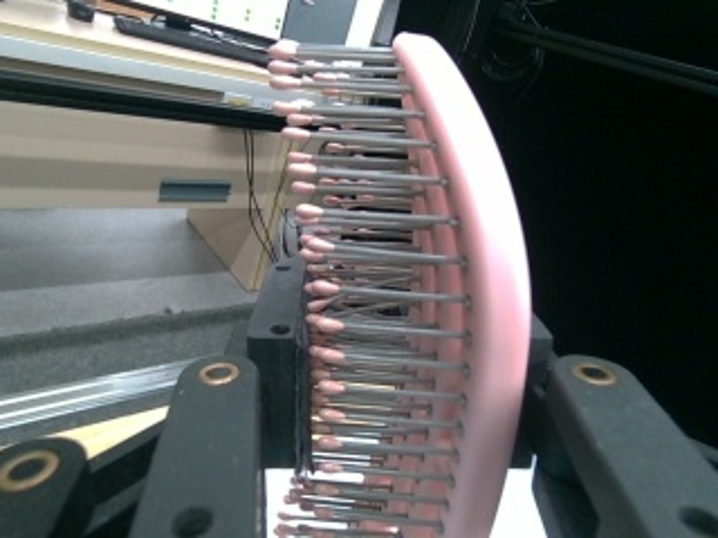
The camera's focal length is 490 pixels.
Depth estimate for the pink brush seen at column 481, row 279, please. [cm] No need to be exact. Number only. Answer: 7
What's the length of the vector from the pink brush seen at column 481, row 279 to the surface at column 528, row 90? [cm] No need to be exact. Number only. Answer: 135
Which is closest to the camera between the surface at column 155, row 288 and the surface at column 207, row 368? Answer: surface at column 207, row 368
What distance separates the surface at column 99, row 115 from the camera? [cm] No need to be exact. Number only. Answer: 114
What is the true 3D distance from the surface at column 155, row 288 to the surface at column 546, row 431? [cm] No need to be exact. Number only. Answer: 166
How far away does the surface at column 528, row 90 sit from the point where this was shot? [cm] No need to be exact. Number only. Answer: 128
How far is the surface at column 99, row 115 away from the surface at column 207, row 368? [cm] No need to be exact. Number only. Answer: 128
